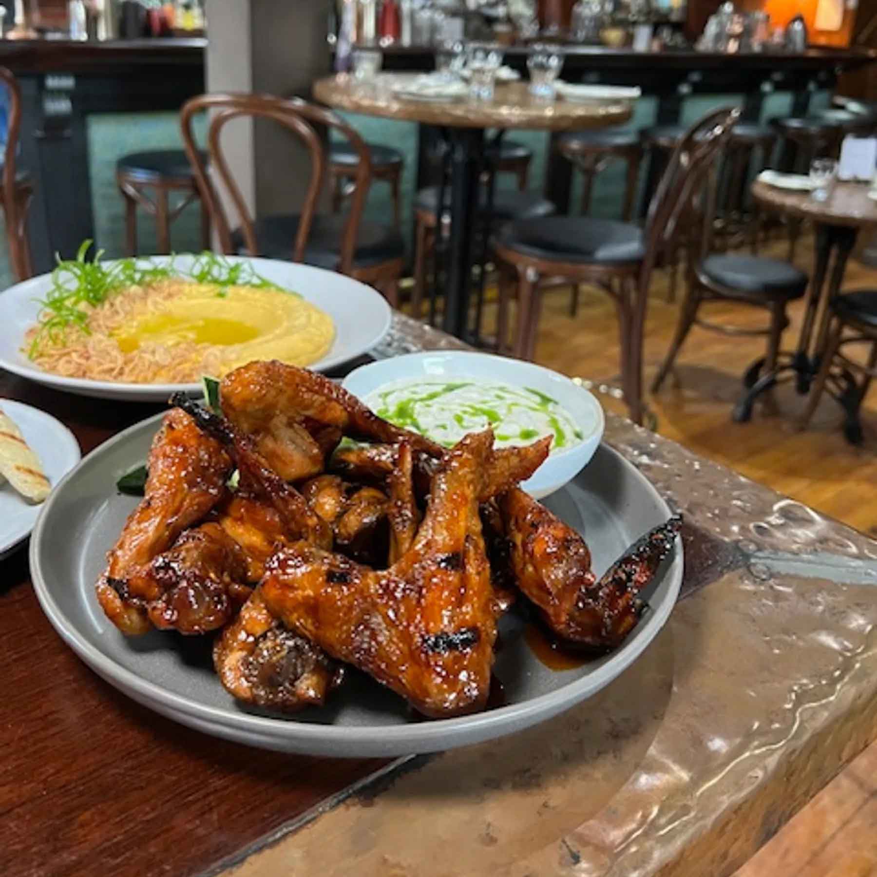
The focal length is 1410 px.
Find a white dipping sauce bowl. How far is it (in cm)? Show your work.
Pixel: (508, 375)
Opposite edges: (360, 367), (599, 438)
Apparent size = √((599 - 360)² + (438 - 367)²) = 249 px
True size ≈ 12.2 cm
Distance = focal length × true size / apparent size = 1410 × 12.2 / 249 = 69.1 cm
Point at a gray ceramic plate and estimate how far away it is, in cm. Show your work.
Pixel: (359, 696)
Opposite edges: (44, 609), (657, 631)
Apparent size = √((657 - 44)² + (631 - 609)²) = 613 px
True size ≈ 24.6 cm
Distance = focal length × true size / apparent size = 1410 × 24.6 / 613 = 56.6 cm
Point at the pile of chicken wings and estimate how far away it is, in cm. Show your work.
Pixel: (351, 546)
Opposite edges: (131, 516), (636, 595)
Apparent size = √((636 - 131)² + (595 - 516)²) = 511 px
True size ≈ 20.5 cm
Distance = focal length × true size / apparent size = 1410 × 20.5 / 511 = 56.6 cm
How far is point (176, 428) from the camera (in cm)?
59.0
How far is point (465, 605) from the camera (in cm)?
54.3
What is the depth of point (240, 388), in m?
0.583
